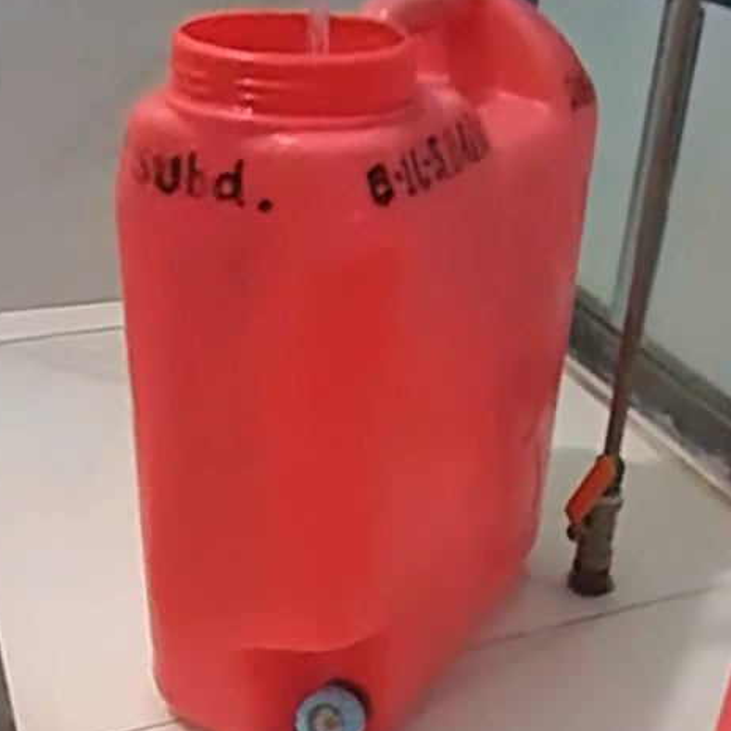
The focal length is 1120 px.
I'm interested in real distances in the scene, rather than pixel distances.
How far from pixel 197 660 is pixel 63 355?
580 mm

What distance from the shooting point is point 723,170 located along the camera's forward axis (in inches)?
39.29

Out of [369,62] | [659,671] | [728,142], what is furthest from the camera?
[728,142]

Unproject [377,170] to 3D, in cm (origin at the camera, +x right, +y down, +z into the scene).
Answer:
(0.5, -8.3, 49.4)

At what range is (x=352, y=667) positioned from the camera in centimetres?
67.2

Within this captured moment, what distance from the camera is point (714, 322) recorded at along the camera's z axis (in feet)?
3.492

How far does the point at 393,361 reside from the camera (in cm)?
58.4

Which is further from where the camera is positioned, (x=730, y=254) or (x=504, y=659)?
(x=730, y=254)

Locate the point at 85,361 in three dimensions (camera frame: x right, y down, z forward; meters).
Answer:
(-0.286, -0.003, 1.152)

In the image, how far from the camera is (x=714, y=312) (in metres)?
1.062

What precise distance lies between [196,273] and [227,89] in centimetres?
9.6

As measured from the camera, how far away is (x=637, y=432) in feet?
3.594

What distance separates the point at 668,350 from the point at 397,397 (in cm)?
55.8

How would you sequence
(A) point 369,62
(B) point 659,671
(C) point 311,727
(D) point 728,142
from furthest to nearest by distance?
(D) point 728,142
(B) point 659,671
(C) point 311,727
(A) point 369,62

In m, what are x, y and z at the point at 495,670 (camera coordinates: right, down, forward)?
(0.090, 0.210, 0.757)

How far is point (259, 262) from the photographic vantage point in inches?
20.86

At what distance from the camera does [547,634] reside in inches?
31.79

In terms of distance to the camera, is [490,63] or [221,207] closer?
[221,207]

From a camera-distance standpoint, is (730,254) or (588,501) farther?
(730,254)

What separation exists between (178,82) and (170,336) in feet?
0.452

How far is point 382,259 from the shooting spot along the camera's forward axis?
1.743ft

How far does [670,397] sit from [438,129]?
1.865 feet

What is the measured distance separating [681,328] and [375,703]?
0.551 meters
